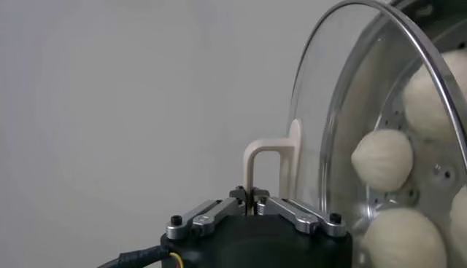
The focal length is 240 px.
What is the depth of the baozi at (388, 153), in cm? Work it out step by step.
Real size ≈ 7.2 cm
Edges: (365, 184), (403, 134)
Size in the image = sqrt((403 - 365)^2 + (184 - 134)^2) = 63 px
Distance = focal length * real size / size in the image = 240 * 7.2 / 63 = 27.4 cm
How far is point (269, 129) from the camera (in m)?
0.568
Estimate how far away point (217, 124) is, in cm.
57.7
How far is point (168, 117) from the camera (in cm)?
58.5
